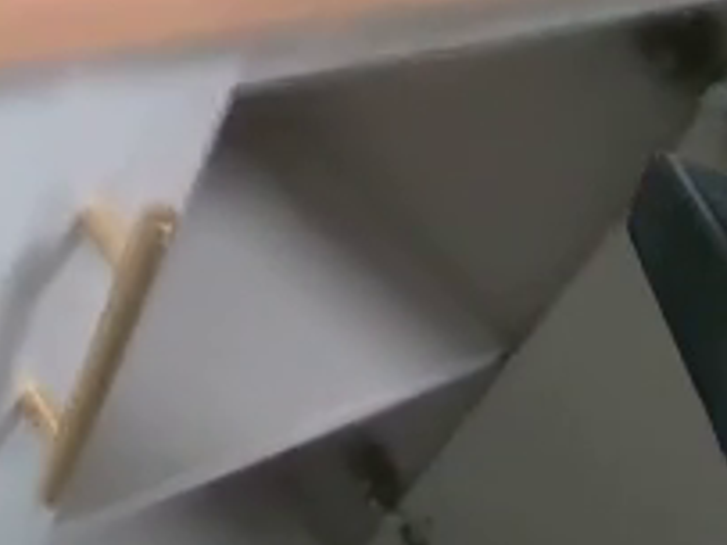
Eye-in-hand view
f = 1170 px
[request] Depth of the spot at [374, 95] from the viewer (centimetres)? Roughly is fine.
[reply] 82 cm.
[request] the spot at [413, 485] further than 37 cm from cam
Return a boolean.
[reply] True
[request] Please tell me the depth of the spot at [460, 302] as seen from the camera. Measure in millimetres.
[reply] The depth is 801 mm.
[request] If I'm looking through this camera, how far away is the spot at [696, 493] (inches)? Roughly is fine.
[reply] I'd say 30 in.
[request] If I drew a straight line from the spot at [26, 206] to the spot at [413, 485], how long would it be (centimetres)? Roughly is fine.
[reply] 62 cm
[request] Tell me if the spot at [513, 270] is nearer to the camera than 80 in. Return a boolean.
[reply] True
